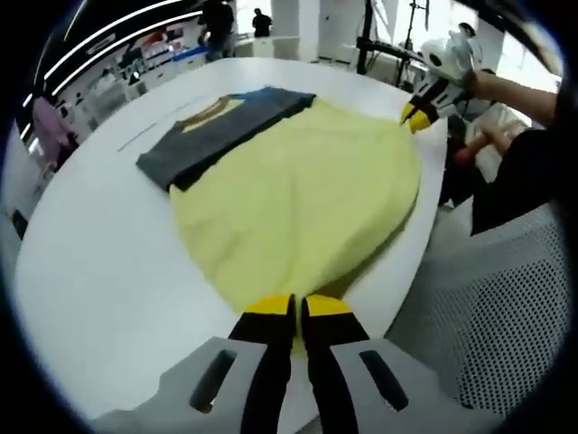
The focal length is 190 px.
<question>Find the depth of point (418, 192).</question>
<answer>0.219m or so.</answer>
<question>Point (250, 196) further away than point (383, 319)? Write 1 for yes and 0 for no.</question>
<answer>1</answer>
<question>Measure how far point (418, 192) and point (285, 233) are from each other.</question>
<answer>Estimated: 0.185m.</answer>
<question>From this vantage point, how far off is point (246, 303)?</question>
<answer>Approximately 0.139m.</answer>
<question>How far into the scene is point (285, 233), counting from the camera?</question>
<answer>Depth: 0.175m.</answer>
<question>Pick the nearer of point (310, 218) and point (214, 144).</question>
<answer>That's point (310, 218).</answer>
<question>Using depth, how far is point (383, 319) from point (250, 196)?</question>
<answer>Roughly 0.179m.</answer>
